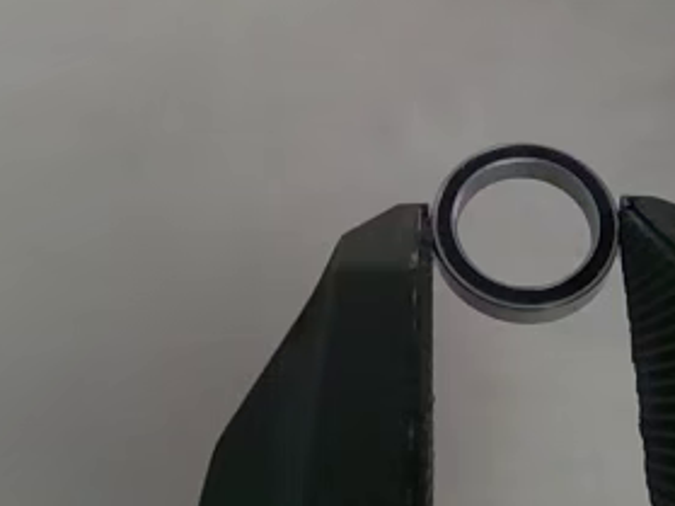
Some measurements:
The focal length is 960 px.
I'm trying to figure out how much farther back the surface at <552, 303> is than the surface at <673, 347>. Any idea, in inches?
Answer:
0.9 inches
